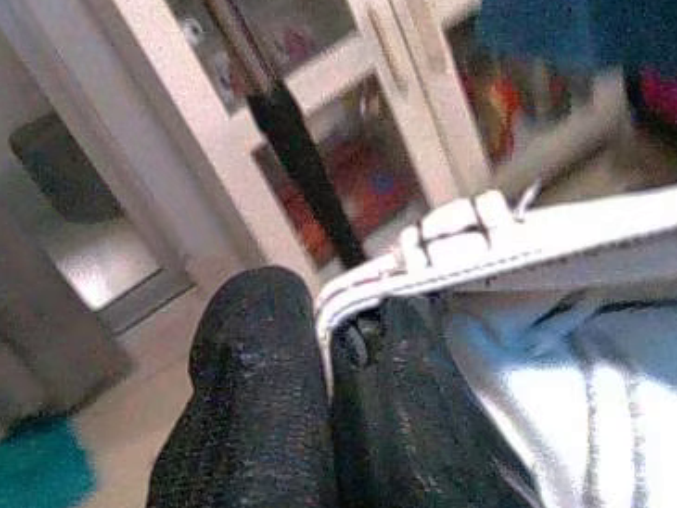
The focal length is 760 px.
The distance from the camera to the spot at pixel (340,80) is 108.0 cm.
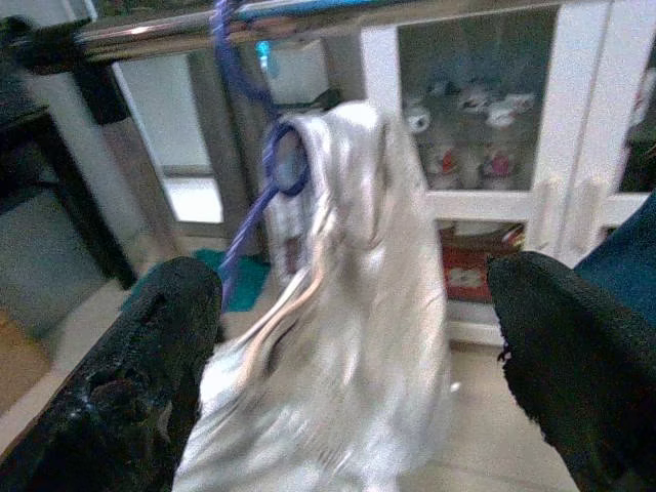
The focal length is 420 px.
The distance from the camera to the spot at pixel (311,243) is 19.1 cm.
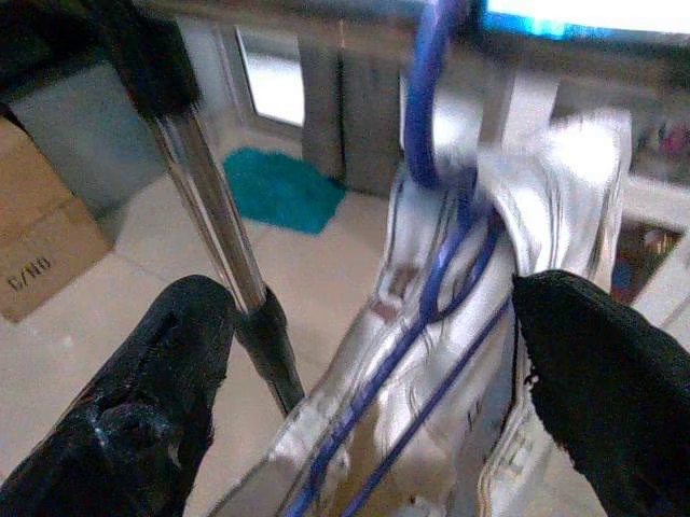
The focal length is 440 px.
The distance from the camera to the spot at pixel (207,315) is 8.7 cm.
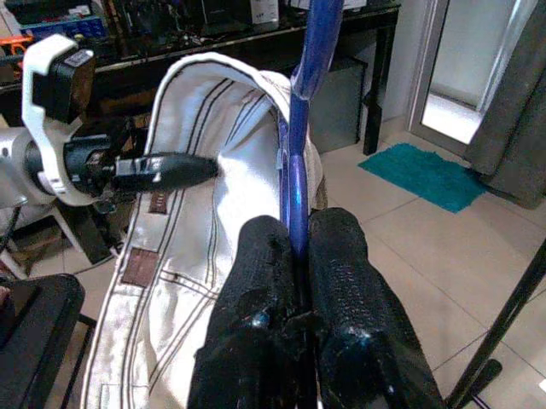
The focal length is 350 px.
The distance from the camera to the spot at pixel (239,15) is 116.7 cm.
